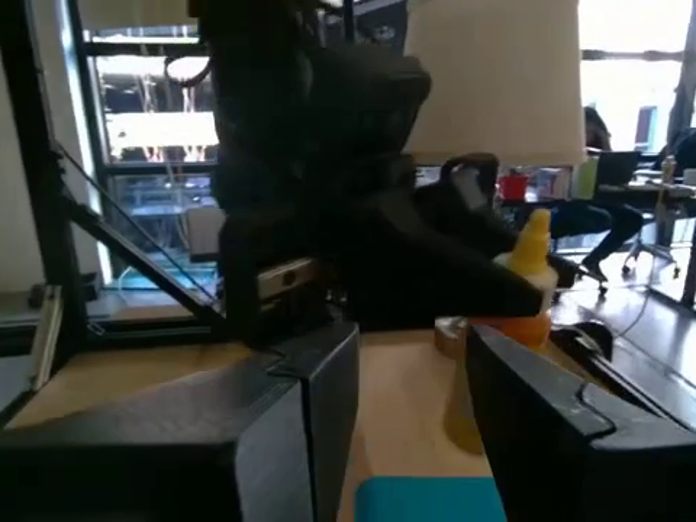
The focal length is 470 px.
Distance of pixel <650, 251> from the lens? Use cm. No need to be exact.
344 cm or so.
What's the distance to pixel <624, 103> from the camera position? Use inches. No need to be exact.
Around 131 in.
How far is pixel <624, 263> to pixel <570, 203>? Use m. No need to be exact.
Around 1.45 m, point to point.
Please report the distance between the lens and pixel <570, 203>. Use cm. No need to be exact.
I'd estimate 236 cm.
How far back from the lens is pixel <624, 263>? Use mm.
Looks like 3414 mm.
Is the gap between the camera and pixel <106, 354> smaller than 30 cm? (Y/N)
N.
